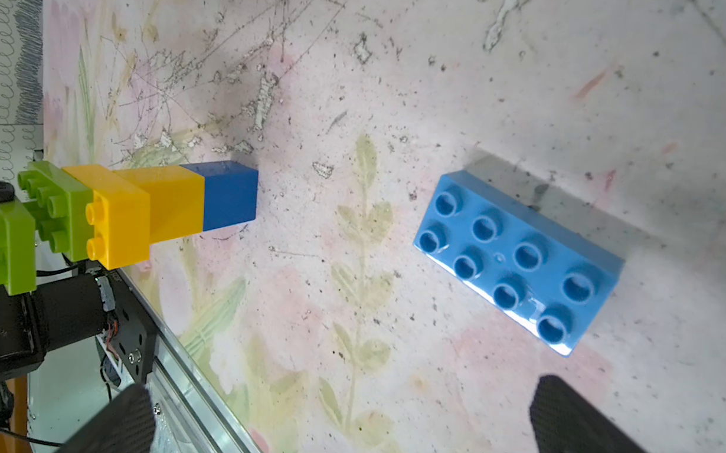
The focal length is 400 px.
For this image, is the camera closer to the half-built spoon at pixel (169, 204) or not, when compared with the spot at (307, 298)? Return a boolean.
true
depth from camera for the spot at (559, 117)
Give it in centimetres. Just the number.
14.4
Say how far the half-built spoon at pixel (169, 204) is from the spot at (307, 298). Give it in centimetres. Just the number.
9.4
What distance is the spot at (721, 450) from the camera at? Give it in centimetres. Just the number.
13.8
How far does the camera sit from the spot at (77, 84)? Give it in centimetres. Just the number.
42.4
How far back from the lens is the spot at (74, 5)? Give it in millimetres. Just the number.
398
